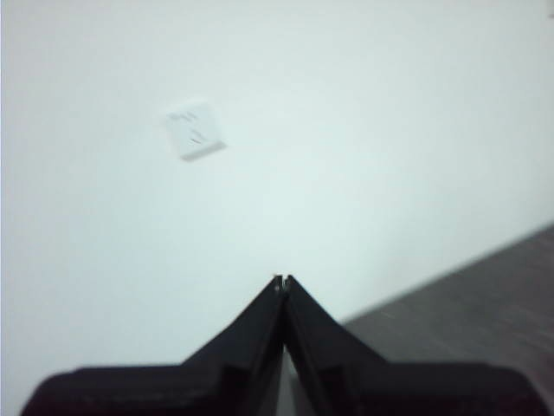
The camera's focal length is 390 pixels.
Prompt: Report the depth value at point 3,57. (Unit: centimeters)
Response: about 63.6 centimeters

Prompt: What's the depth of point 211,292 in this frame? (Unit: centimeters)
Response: about 79.5 centimeters

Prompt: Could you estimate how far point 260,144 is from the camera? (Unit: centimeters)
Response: about 76.5 centimeters

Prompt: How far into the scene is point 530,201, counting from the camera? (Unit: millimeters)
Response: about 949 millimeters

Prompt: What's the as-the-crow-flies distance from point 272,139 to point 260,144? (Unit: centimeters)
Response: about 2.6 centimeters

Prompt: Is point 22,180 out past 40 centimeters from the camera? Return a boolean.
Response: true

